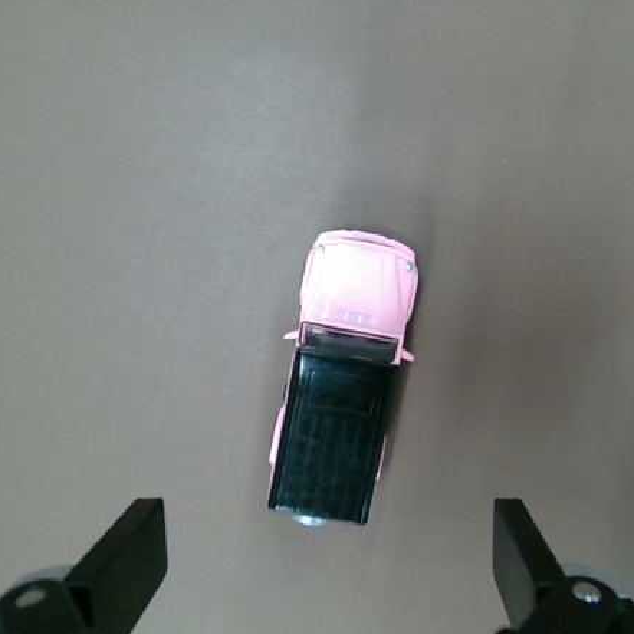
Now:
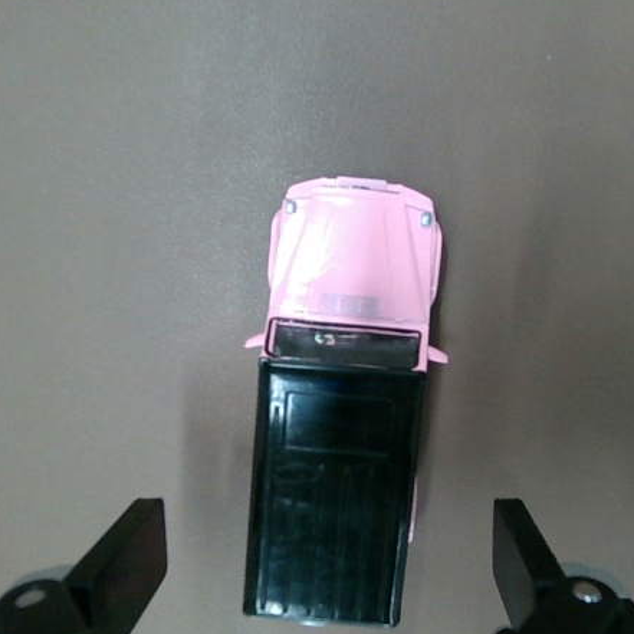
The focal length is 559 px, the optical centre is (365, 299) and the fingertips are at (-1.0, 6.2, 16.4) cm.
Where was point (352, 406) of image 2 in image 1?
[351, 382]
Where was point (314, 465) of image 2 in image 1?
[323, 416]
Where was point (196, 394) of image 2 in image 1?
[241, 364]
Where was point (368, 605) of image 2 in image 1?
[348, 510]
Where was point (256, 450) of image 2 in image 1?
[288, 404]
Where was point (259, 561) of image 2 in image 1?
[281, 474]
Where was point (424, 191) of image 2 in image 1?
[409, 244]
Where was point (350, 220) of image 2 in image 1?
[359, 262]
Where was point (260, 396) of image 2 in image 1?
[294, 370]
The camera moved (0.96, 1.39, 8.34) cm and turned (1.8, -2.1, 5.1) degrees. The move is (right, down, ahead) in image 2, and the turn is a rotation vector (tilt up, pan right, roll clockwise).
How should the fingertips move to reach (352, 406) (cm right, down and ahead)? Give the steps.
Match in image 1: (351, 382)
Lens distortion: small
Corrected for the turn = (351, 382) rotated by (-1.8, 2.1, -5.1) degrees = (380, 400)
Disparity in x = 380 - 352 = 28 px
Pixels from centre = 380 - 365 = 15 px
Depth = (focal length * move right - pixels from centre * move ahead) / disparity = (559 * 0.96 - 15 * 8.34) / 28 = (536.64 - 125.1) / 28 = 411.54 / 28 = 14.7 cm
Right of the camera = (x - centre x) * depth / focal length = (352 - 365) * 14.7 / 559 = -0.3 cm
Down from the camera = (y - centre y) * depth / focal length = (406 - 299) * 14.7 / 559 = 2.8 cm
Offset = (right, down, depth) - fingertips = (-0.3, 2.8, 14.7) - (-1.0, 6.2, 16.4) = (0.7, -3.4, -1.7) cm
Between the fingers? no
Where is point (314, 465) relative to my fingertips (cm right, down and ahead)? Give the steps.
Match in image 1: (323, 416)
Lens distortion: small
Corrected for the turn = (323, 416) rotated by (-1.8, 2.1, -5.1) degrees = (355, 437)
Disparity in x = 355 - 314 = 41 px
Pixels from centre = 355 - 365 = -10 px
Depth = (focal length * move right - pixels from centre * move ahead) / disparity = (559 * 0.96 - (-10) * 8.34) / 41 = (536.64 - (-83.4)) / 41 = 620.04 / 41 = 15.1 cm
Right of the camera = (x - centre x) * depth / focal length = (314 - 365) * 15.1 / 559 = -1.4 cm
Down from the camera = (y - centre y) * depth / focal length = (465 - 299) * 15.1 / 559 = 4.5 cm
Offset = (right, down, depth) - fingertips = (-1.4, 4.5, 15.1) - (-1.0, 6.2, 16.4) = (-0.4, -1.7, -1.3) cm
Between the fingers? no
